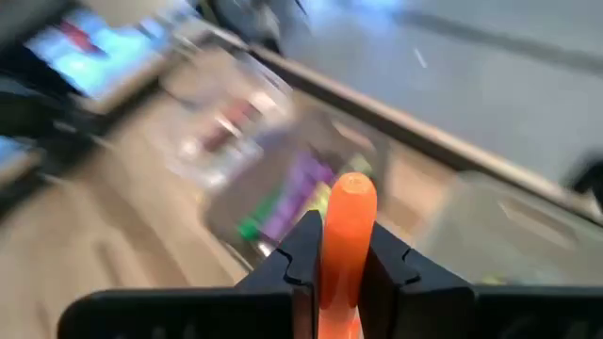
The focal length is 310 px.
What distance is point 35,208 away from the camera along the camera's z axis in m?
0.543

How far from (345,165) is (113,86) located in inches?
22.20

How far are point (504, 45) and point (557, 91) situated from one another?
40.9cm

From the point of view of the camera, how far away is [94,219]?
488 mm

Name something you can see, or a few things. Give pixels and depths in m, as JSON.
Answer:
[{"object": "orange marker", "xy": [347, 235], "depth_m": 0.074}]

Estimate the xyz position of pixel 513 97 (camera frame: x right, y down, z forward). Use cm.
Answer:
(99.3, -35.3, 146.2)

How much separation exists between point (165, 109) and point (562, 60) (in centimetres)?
184.5

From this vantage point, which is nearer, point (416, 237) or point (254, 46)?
point (416, 237)

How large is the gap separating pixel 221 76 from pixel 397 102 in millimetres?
1270

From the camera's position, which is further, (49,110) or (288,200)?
(49,110)

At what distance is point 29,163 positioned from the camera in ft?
1.901

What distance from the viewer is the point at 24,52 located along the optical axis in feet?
2.411

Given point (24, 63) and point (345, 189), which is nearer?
point (345, 189)

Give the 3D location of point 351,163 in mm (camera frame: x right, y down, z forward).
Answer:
(58, -9, 403)

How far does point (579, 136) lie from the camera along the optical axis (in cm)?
126.0

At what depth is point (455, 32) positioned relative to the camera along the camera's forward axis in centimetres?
181.7

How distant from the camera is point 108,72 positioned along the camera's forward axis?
2.304 ft

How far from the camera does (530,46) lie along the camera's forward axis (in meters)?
1.605
